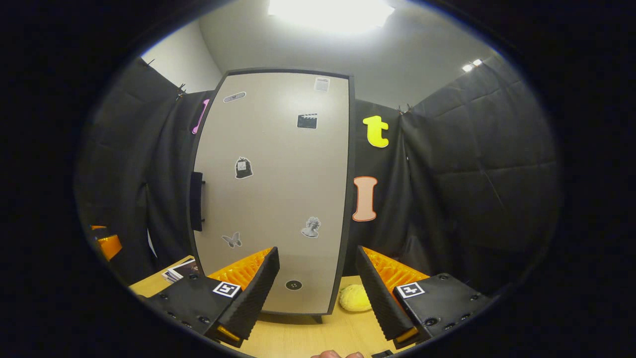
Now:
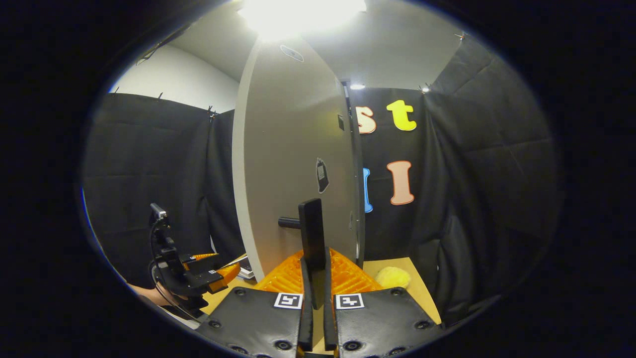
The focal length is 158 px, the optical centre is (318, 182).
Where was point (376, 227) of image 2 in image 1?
hidden
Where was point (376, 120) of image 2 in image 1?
hidden
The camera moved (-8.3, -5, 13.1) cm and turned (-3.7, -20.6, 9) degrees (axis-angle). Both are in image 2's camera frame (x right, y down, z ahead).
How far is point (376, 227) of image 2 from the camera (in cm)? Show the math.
Same point in image 1: hidden, so can't triangulate
Depth by eye ≈ 57.7 cm
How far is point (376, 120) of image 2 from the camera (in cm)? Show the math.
Same point in image 1: hidden, so can't triangulate
Depth by eye ≈ 55.6 cm
